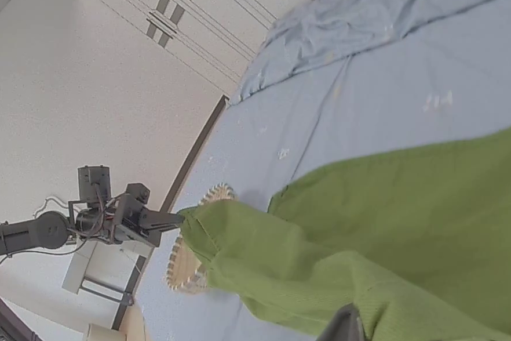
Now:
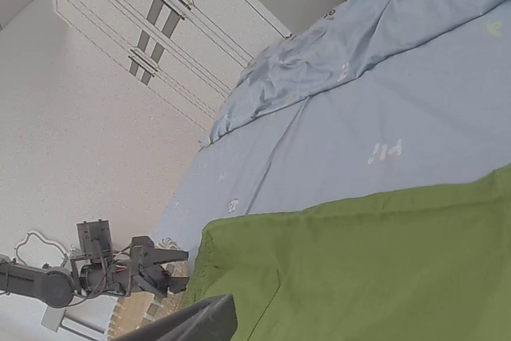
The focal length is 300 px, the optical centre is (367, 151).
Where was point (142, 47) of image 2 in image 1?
[162, 9]
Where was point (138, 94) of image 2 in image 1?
[155, 56]
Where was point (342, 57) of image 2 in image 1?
[384, 19]
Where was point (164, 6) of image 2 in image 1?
out of view
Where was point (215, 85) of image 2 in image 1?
[235, 45]
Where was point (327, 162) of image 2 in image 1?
[381, 111]
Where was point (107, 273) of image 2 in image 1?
moved
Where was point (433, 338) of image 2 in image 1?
[494, 228]
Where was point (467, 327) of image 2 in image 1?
out of view
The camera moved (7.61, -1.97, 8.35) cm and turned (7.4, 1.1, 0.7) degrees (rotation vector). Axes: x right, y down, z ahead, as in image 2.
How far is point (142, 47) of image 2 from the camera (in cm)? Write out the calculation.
In image 1: (162, 9)
Lens distortion: too large to triangulate
Depth ≈ 164.6 cm
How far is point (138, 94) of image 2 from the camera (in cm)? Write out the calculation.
In image 1: (155, 56)
Lens distortion: too large to triangulate
Depth ≈ 216.2 cm
